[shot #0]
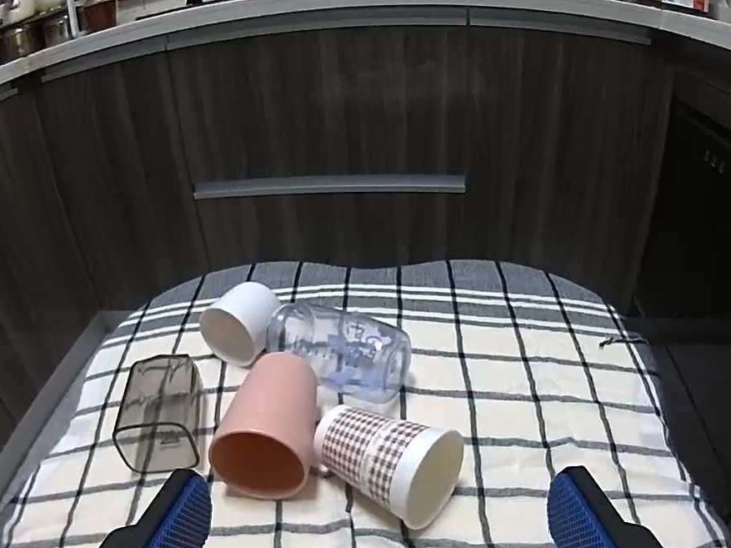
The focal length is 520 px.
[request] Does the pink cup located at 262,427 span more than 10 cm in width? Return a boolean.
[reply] false
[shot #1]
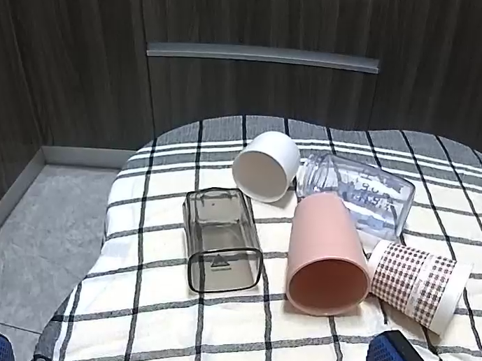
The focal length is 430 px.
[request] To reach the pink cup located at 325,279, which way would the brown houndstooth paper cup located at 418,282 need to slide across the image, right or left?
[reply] left
